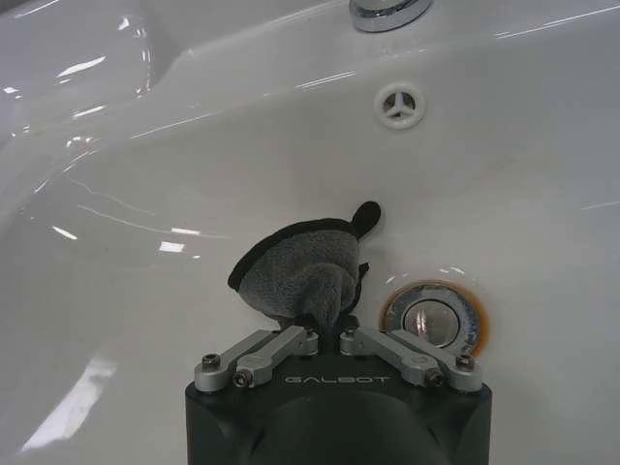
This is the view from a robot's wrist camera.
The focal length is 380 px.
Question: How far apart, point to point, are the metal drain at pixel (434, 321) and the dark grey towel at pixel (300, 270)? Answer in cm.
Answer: The distance of the metal drain at pixel (434, 321) from the dark grey towel at pixel (300, 270) is about 10.4 cm.

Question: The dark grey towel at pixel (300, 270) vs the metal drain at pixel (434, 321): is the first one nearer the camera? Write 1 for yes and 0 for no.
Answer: 1

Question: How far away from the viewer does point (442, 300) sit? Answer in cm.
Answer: In this image, the depth of point (442, 300) is roughly 24.7 cm.

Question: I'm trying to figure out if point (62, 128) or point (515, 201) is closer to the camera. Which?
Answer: Between point (62, 128) and point (515, 201), the one more in the foreground is point (515, 201).

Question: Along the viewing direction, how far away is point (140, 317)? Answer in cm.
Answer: The camera is separated from point (140, 317) by 28.9 cm.

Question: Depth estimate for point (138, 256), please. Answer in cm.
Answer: From the lens, point (138, 256) is about 29.3 cm away.

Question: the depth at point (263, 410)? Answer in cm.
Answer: The camera sees point (263, 410) at a depth of 10.7 cm.

